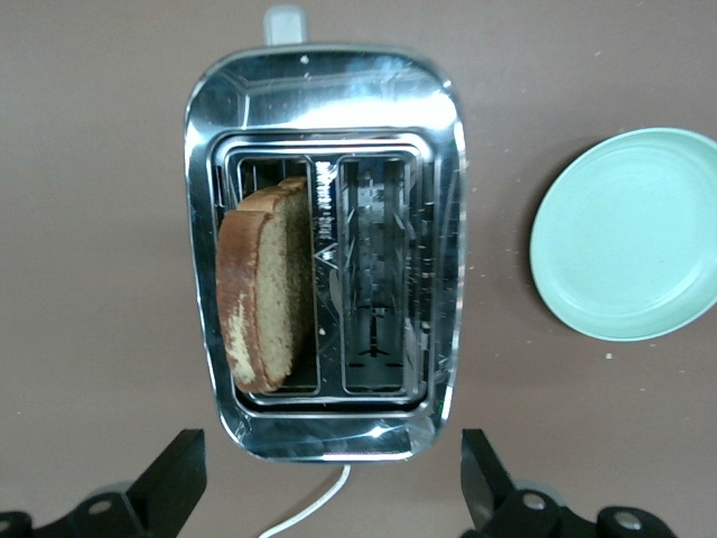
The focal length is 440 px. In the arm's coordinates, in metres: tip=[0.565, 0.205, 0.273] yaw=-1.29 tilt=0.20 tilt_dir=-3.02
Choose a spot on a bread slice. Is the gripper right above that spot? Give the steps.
Bread slice: at (264, 288)
Where the gripper would land: (349, 333)
Gap right in the picture ~ -0.038 m
Gap up in the picture ~ 0.040 m
Picture right, in the arm's axes = (cos(yaw), sin(yaw)) = (cos(-1.29), sin(-1.29)) = (0.277, -0.961)
Picture up, in the arm's axes = (-sin(yaw), cos(yaw)) = (0.961, 0.277)
Move = gap right * picture right + gap up * picture up = -0.038 * (0.277, -0.961) + 0.040 * (0.961, 0.277) = (0.028, 0.048) m
Target = tip + move = (0.565, 0.205) + (0.028, 0.048) = (0.593, 0.253) m
Length of the move = sqrt(0.028**2 + 0.048**2) = 0.056 m
Lined up (within 0.02 m)? 0.056 >= 0.02, so no
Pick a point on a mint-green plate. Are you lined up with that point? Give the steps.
Mint-green plate: at (623, 240)
Where the gripper would land: (349, 333)
Gap right in the picture ~ 0.252 m
Gap up in the picture ~ 0.015 m
Picture right, in the arm's axes = (cos(yaw), sin(yaw)) = (cos(-1.29), sin(-1.29)) = (0.277, -0.961)
Picture up, in the arm's axes = (-sin(yaw), cos(yaw)) = (0.961, 0.277)
Move = gap right * picture right + gap up * picture up = 0.252 * (0.277, -0.961) + 0.015 * (0.961, 0.277) = (0.084, -0.238) m
Target = tip + move = (0.565, 0.205) + (0.084, -0.238) = (0.649, -0.033) m
Length of the move = sqrt(0.084**2 + (-0.238)**2) = 0.252 m
Lined up (within 0.02 m)? 0.252 >= 0.02, so no
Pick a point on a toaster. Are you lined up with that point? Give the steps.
Toaster: at (362, 120)
Where the gripper would land: (349, 333)
Gap right in the picture ~ 0.010 m
Gap up in the picture ~ 0.118 m
Picture right, in the arm's axes = (cos(yaw), sin(yaw)) = (cos(-1.29), sin(-1.29)) = (0.277, -0.961)
Picture up, in the arm's axes = (-sin(yaw), cos(yaw)) = (0.961, 0.277)
Move = gap right * picture right + gap up * picture up = 0.010 * (0.277, -0.961) + 0.118 * (0.961, 0.277) = (0.116, 0.023) m
Target = tip + move = (0.565, 0.205) + (0.116, 0.023) = (0.681, 0.228) m
Length of the move = sqrt(0.116**2 + 0.023**2) = 0.118 m
Lined up (within 0.02 m)? 0.118 >= 0.02, so no
